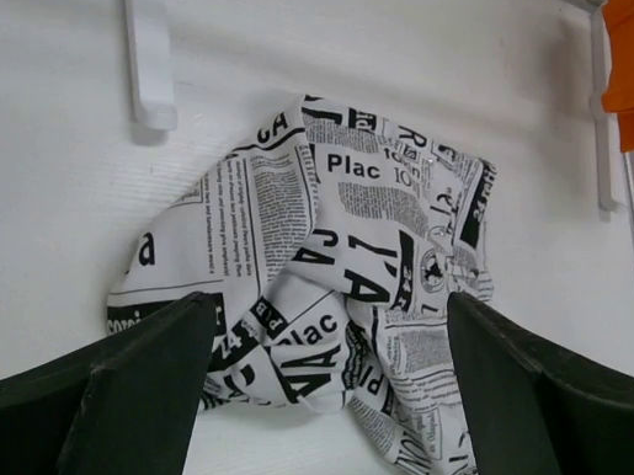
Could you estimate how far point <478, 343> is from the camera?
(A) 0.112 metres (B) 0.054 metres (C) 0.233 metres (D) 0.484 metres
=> A
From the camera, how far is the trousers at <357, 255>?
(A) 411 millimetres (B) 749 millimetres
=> A
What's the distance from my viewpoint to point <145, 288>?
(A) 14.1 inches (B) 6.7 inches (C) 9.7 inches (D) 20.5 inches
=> A
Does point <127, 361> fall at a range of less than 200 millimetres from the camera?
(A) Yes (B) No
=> A
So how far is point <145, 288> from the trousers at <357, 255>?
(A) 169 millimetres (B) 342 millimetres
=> A
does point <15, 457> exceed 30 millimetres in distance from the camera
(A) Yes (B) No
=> A
